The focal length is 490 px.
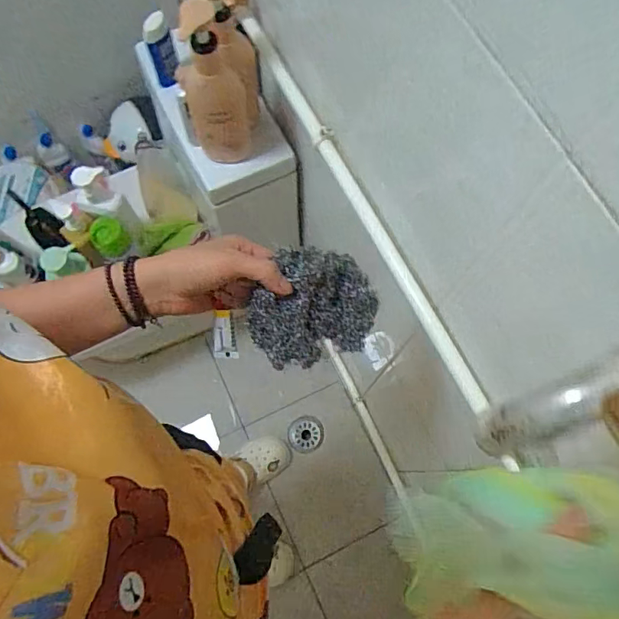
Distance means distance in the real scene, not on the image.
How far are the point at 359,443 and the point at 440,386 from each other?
1.052 feet

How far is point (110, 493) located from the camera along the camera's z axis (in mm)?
259

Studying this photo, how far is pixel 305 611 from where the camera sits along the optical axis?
1.226 m

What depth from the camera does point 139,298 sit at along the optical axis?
414 mm

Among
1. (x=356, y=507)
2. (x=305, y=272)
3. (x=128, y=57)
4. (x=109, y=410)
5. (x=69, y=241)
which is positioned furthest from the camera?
(x=356, y=507)

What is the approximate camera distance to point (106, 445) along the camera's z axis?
27.7 centimetres

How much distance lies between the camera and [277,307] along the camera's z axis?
1.392 feet

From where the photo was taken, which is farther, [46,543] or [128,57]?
[128,57]

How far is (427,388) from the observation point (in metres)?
1.151

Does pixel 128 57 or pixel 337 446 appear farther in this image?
pixel 337 446

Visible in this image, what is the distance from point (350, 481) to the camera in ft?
4.325

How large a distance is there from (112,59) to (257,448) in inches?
40.11

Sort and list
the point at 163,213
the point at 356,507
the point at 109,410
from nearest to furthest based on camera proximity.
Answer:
1. the point at 109,410
2. the point at 163,213
3. the point at 356,507

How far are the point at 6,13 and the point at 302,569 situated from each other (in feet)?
4.801

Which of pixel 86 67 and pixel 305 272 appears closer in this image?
pixel 305 272

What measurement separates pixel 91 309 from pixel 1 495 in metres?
0.230

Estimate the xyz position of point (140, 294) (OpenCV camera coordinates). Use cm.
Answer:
(-14.1, -1.3, 41.3)

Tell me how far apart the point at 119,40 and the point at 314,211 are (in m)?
0.688

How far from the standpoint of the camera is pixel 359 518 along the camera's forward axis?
4.226 ft

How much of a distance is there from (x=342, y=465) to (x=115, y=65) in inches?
45.57

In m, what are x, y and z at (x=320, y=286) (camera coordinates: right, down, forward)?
(0.010, -0.020, 0.439)

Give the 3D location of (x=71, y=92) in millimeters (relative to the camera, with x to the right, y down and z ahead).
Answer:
(-595, -544, 1234)

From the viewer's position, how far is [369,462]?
4.345 ft
